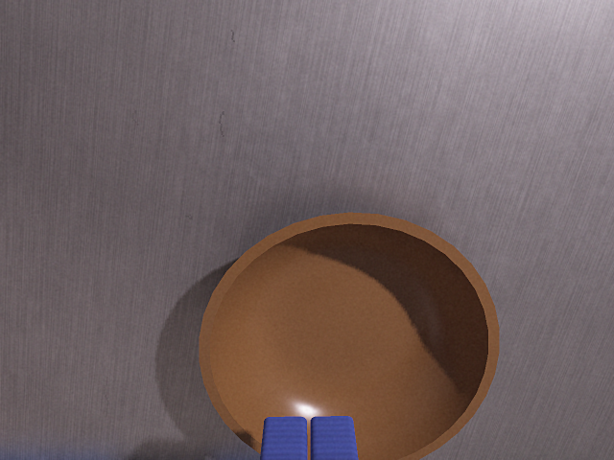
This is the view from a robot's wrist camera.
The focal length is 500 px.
Operator: What is the distance between the camera and the bowl @ column 352, row 334?
Robot: 157 mm
Operator: Kindly provide the distance between the spot at pixel column 149, row 78 and the bowl @ column 352, row 334.
Robot: 95 mm
Operator: Kindly provide the distance between the spot at pixel column 413, row 293 and the spot at pixel column 554, row 234.
Robot: 46 mm
Operator: How far does the spot at pixel column 413, row 293 lie from the point of view of this shot?
Robot: 152 mm
